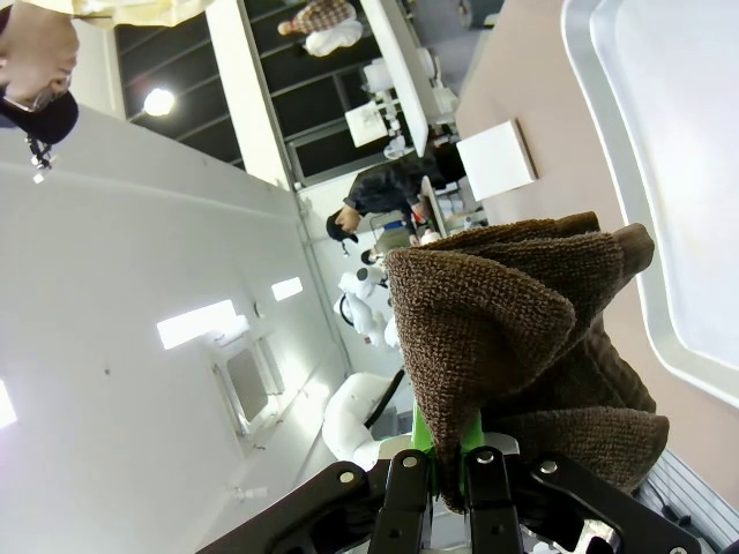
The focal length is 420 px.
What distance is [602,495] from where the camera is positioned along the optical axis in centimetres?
7.6

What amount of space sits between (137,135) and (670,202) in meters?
3.171

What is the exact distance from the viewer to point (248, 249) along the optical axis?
4.067m

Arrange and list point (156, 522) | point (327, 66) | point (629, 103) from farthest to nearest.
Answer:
1. point (327, 66)
2. point (156, 522)
3. point (629, 103)

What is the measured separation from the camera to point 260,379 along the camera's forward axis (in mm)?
3408

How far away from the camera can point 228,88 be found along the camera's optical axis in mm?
5990

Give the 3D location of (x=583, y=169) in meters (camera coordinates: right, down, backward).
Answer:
(0.264, -0.145, -0.444)

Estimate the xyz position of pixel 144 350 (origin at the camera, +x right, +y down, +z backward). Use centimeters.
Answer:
(-124.4, 34.3, -217.0)

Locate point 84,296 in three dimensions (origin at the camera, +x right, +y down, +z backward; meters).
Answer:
(-1.409, 0.030, -1.816)

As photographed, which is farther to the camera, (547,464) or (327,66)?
(327,66)

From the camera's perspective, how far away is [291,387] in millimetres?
3954

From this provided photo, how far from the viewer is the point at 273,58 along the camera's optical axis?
623.7cm

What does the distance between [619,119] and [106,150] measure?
275.6 cm

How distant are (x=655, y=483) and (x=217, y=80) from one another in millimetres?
7131

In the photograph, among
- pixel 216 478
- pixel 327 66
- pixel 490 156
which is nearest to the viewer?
pixel 490 156

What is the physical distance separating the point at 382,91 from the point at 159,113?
292.5 centimetres

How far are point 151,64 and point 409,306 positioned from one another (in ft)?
23.800

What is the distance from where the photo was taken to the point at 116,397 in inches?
71.78

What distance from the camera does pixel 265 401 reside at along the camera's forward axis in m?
3.346

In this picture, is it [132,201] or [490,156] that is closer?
[490,156]

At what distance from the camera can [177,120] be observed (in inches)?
226.58

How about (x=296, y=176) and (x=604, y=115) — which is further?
(x=296, y=176)

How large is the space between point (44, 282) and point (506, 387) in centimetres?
209.8
